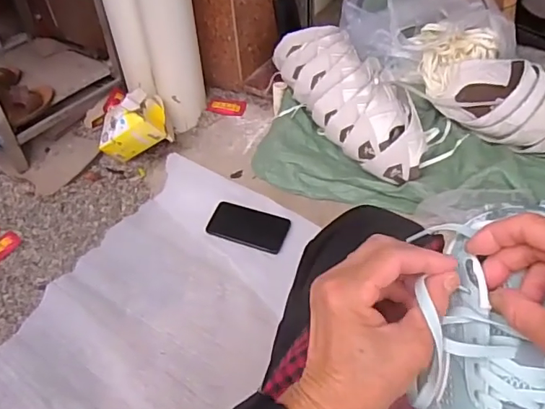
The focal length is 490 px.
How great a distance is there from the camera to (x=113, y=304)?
90.2 cm

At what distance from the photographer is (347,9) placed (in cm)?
116.2

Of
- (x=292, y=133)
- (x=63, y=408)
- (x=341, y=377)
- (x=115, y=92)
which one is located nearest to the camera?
(x=341, y=377)

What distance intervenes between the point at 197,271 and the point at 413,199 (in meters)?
0.418

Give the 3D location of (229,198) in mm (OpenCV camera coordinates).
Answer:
(-87, -15, 993)

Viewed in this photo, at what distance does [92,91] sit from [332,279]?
1.084 meters

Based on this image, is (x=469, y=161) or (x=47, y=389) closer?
(x=47, y=389)

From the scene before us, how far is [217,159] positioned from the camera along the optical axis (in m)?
1.076

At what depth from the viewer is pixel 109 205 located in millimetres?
1065

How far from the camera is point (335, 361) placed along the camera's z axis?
0.988ft

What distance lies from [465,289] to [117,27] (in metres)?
0.977

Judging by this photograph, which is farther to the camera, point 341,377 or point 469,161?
point 469,161

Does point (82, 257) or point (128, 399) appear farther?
point (82, 257)

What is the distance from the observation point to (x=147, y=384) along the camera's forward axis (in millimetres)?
820

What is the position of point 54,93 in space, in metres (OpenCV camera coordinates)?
(-0.512, -0.263, 1.147)

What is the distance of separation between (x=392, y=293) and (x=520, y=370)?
91 mm

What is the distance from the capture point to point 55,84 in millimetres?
1181

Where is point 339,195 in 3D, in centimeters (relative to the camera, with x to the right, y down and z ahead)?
(12.8, -2.0, 94.0)

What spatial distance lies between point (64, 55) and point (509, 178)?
3.773 ft

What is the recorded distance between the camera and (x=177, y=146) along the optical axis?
1126 mm

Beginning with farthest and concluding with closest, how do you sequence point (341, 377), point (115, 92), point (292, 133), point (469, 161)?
point (115, 92) > point (292, 133) > point (469, 161) > point (341, 377)

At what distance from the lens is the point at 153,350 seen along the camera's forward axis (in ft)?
2.798

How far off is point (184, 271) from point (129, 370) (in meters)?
0.190
